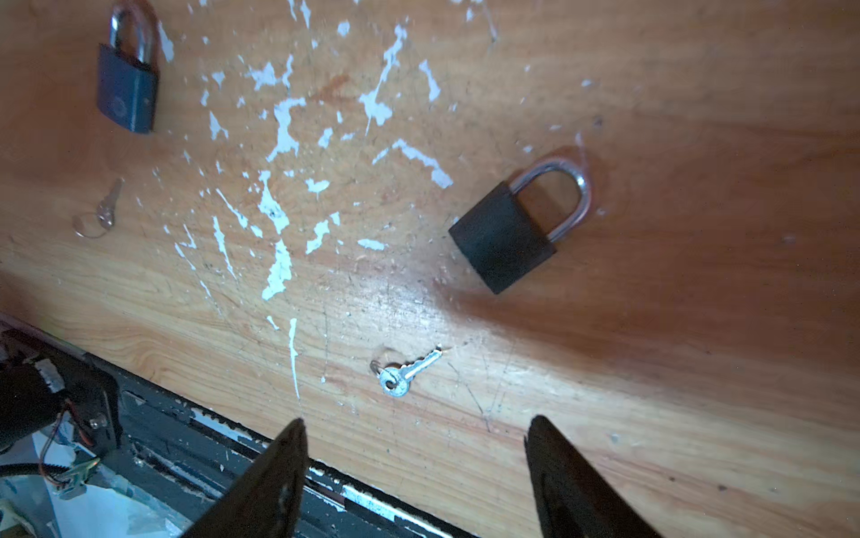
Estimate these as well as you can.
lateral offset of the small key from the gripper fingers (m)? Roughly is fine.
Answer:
0.01 meters left
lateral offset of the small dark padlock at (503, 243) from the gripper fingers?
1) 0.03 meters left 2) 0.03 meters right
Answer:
2
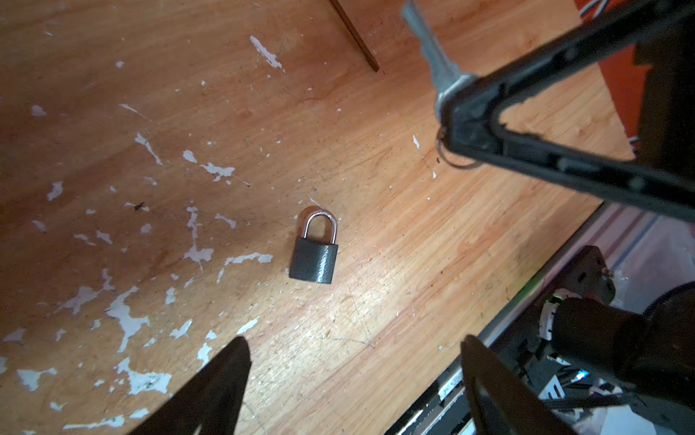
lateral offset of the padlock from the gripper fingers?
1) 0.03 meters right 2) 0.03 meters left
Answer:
2
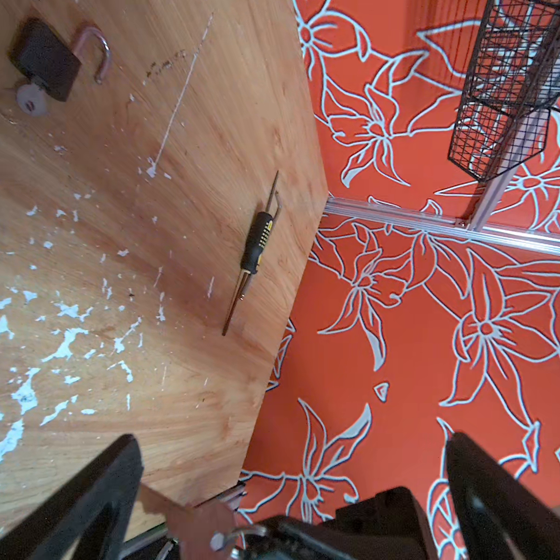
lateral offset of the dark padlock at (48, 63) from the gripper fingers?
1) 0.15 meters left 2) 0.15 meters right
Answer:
1
